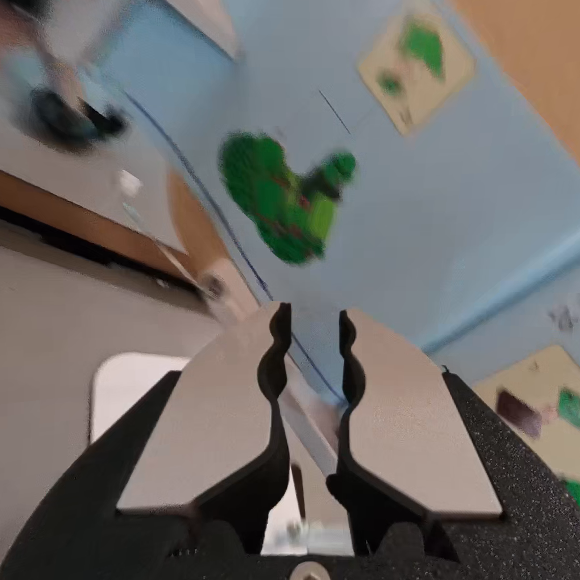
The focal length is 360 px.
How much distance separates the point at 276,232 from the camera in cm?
16.3

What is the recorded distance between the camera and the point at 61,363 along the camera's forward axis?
10.35 inches

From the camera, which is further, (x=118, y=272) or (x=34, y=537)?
(x=118, y=272)

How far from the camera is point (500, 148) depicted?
5.09 inches

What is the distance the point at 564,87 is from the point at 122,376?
303 mm

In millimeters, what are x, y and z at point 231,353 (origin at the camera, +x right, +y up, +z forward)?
(-16, -19, 100)

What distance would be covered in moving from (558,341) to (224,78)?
17.5 centimetres

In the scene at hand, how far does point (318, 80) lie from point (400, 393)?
0.132m

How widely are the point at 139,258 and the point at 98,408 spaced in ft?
0.444

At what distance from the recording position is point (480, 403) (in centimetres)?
7.9

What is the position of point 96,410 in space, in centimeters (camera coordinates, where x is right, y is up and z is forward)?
(-13.6, -8.7, 25.3)

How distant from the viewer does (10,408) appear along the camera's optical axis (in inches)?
9.00

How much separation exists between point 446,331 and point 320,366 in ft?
0.178

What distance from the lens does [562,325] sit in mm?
125

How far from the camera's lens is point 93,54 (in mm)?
169

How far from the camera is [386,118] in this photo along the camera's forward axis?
14.6 centimetres

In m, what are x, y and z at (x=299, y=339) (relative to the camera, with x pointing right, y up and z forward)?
(0.004, -0.023, 0.156)

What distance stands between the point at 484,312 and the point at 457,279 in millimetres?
17

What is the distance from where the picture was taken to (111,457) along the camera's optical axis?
0.069m
